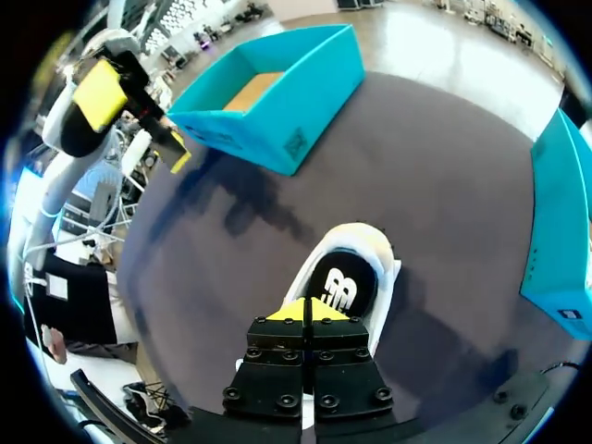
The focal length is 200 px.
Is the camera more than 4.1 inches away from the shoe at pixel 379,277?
yes
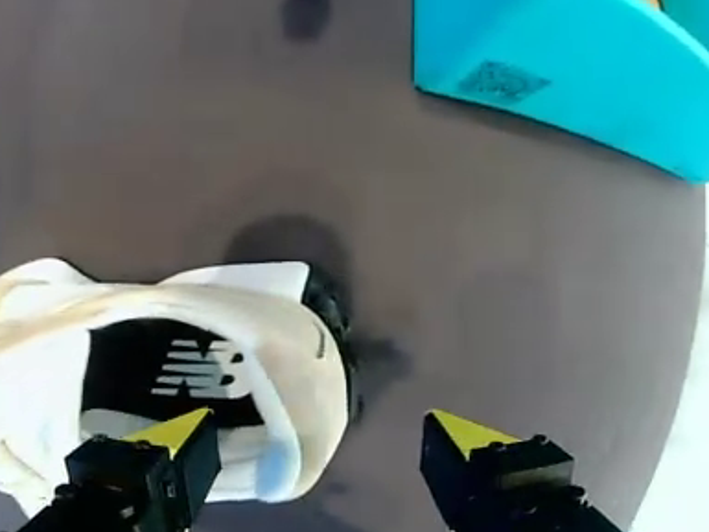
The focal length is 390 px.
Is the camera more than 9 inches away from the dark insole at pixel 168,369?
no
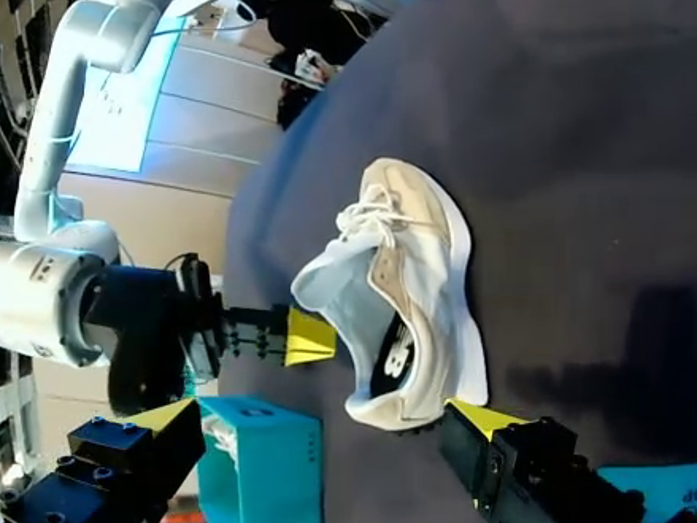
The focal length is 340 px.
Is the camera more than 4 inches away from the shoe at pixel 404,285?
yes
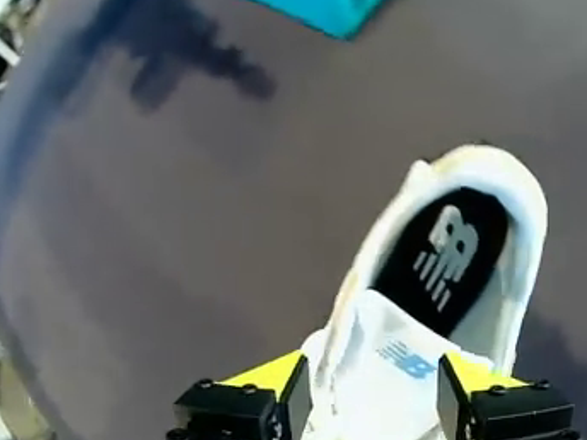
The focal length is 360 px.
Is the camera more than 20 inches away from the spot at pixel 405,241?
no
